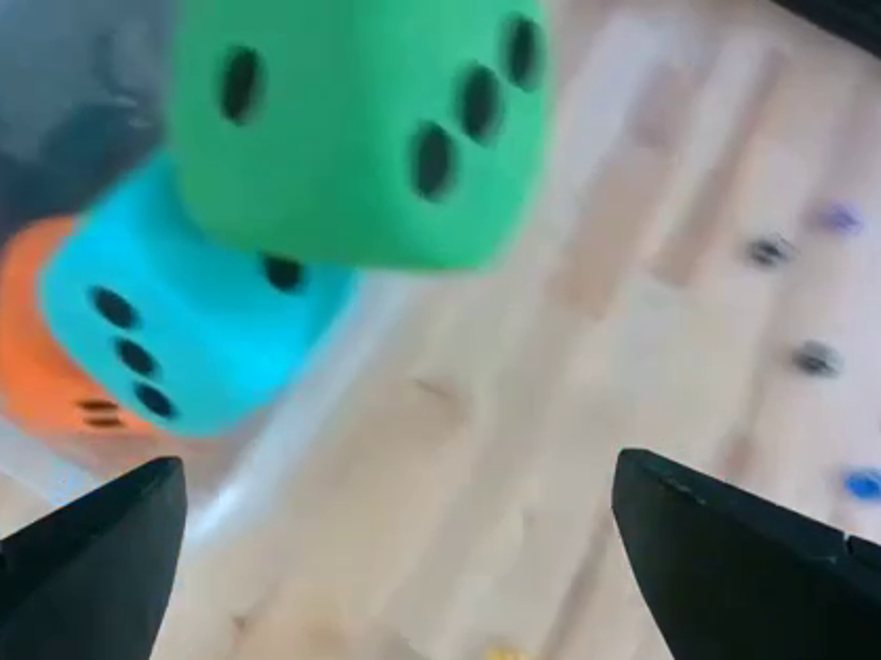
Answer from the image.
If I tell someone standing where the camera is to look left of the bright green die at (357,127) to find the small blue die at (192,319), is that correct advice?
yes
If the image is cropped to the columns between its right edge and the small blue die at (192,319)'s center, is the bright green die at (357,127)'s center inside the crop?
yes
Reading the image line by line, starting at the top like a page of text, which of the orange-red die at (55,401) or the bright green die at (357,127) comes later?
the orange-red die
